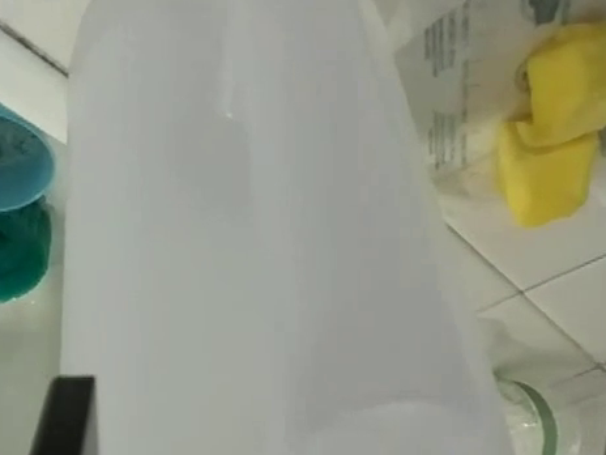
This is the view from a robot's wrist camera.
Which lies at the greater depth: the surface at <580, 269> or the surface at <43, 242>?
surface at <43, 242>
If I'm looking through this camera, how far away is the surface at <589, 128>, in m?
0.381
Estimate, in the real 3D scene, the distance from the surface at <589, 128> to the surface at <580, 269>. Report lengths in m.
0.147
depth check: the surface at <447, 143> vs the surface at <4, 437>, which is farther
surface at <4, 437>
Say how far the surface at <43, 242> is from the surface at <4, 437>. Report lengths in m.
0.178
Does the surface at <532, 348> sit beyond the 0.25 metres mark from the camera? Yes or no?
yes
